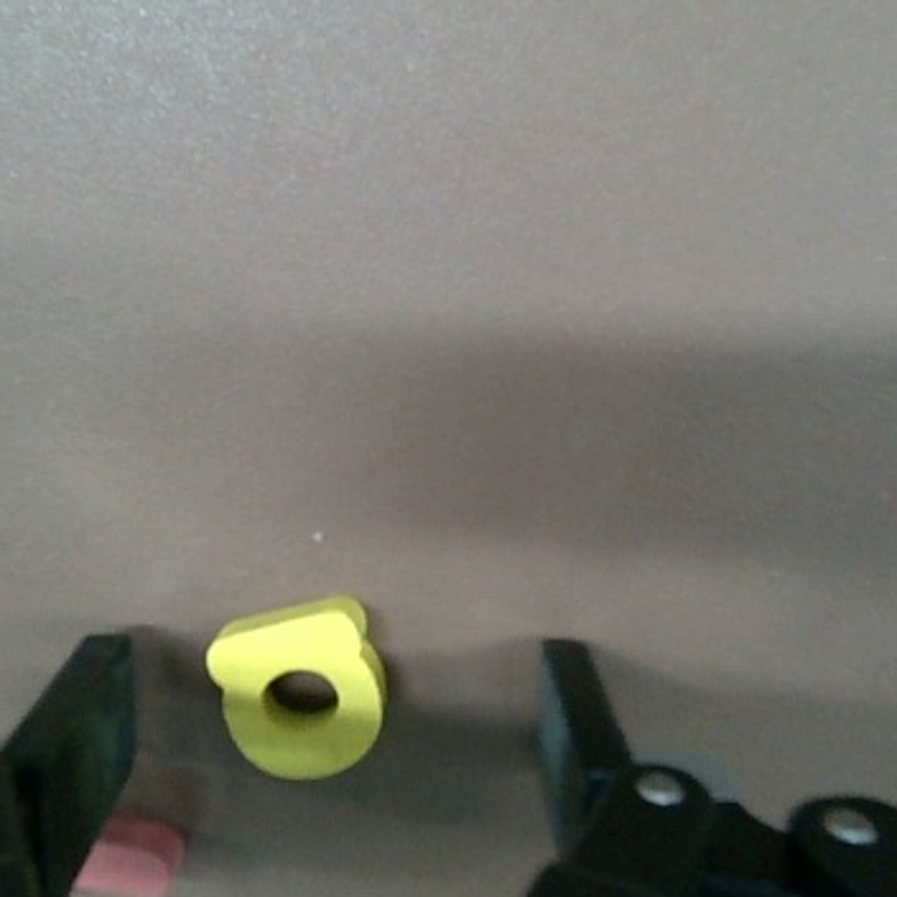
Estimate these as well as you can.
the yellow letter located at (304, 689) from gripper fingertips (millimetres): 10
